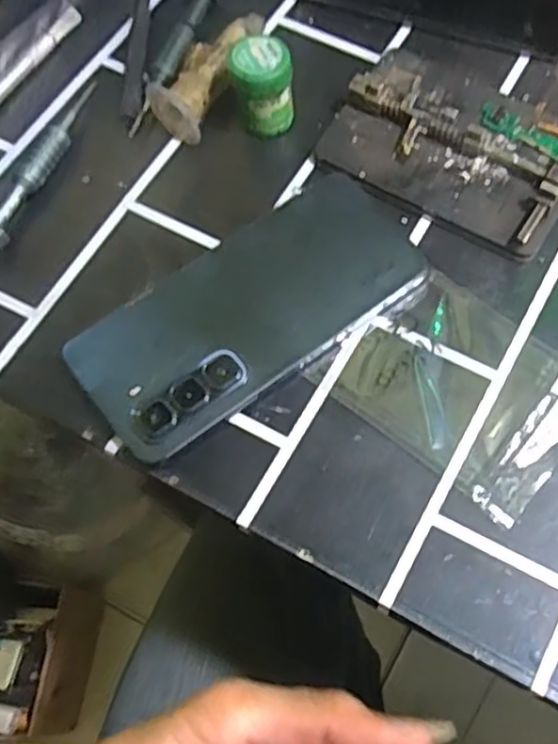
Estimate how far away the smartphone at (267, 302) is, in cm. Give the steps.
Edges: (99, 413), (395, 216)
Real size across the line of sight ≈ 16.9 cm
Size in the image = √((395 − 99)² + (413 − 216)²) = 356 px
Focal length ≈ 680 px
Depth = focal length × real size ÷ size in the image = 680 × 16.9 ÷ 356 = 32.3 cm
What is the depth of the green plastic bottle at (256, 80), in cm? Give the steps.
Edges: (256, 35), (268, 138)
Real size across the line of sight ≈ 5.4 cm
Size in the image = √((268 − 256)² + (138 − 35)²) = 104 px
Depth = focal length × real size ÷ size in the image = 680 × 5.4 ÷ 104 = 35.3 cm
